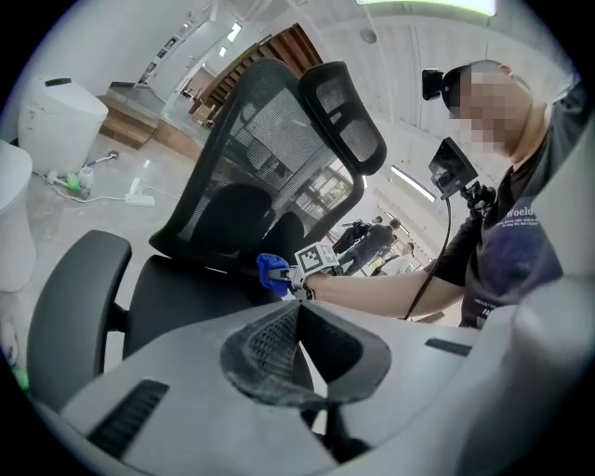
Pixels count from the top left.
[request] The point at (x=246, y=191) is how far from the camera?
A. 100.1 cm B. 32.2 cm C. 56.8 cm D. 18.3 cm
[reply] B
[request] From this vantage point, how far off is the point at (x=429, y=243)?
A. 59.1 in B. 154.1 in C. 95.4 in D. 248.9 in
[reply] B
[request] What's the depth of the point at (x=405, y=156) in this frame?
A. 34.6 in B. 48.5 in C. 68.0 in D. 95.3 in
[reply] D
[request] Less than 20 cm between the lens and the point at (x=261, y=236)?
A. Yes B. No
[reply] B
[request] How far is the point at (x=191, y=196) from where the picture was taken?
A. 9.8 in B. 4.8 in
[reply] A
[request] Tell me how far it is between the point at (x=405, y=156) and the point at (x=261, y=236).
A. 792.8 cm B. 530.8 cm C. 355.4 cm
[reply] C
